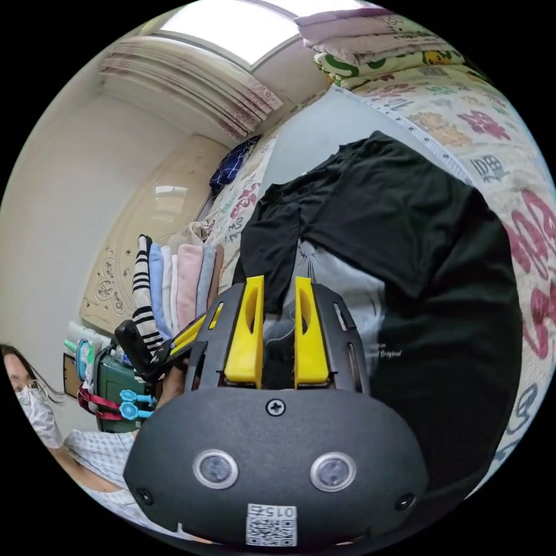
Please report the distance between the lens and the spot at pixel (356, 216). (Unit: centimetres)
About 18.0cm
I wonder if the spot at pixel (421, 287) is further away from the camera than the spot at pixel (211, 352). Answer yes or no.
Yes
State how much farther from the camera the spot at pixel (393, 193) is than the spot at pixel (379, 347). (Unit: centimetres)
About 3.3cm
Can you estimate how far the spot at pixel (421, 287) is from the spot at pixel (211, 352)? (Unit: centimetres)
About 15.9cm
